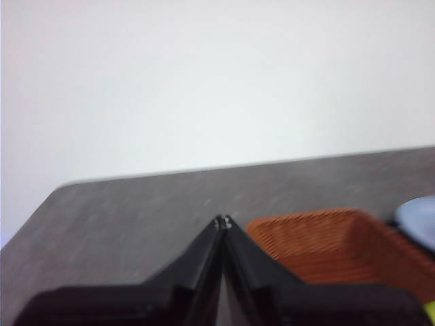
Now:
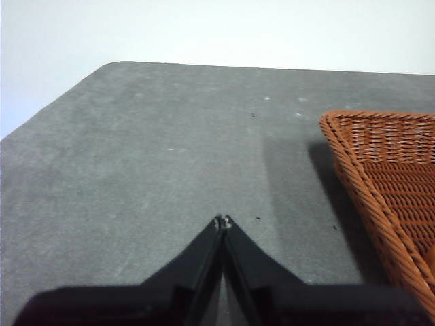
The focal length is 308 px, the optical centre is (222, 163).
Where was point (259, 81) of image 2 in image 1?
[200, 183]
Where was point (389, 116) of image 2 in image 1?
[299, 216]
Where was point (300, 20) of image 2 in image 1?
[225, 129]
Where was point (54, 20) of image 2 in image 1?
[3, 157]
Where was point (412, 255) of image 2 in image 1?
out of view
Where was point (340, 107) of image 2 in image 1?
[266, 203]
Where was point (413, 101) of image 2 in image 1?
[325, 185]
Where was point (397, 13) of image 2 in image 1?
[299, 115]
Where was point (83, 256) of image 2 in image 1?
out of view
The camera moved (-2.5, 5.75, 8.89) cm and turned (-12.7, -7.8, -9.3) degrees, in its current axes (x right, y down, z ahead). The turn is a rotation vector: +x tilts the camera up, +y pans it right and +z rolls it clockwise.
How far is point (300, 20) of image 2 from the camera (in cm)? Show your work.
In image 1: (225, 129)
Lens distortion: small
With the camera's turn undone = (225, 129) rotated by (12.7, 7.8, 9.3) degrees = (280, 61)
Shift in y = 61 - 20 = 41 px
Pixels from centre = 61 - 163 = -102 px
Depth = (focal length * move down - pixels from centre * move ahead) / shift = (308 * 5.75 - (-102) * 8.89) / 41 = (1771 - (-906.78)) / 41 = 2677.78 / 41 = 65.3 cm
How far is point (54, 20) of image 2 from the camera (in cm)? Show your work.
In image 1: (3, 157)
Lens distortion: small
With the camera's turn undone = (3, 157) rotated by (12.7, 7.8, 9.3) degrees = (63, 60)
Shift in y = 60 - 20 = 40 px
Pixels from centre = 60 - 163 = -103 px
Depth = (focal length * move down - pixels from centre * move ahead) / shift = (308 * 5.75 - (-103) * 8.89) / 40 = (1771 - (-915.67)) / 40 = 2686.67 / 40 = 67.2 cm
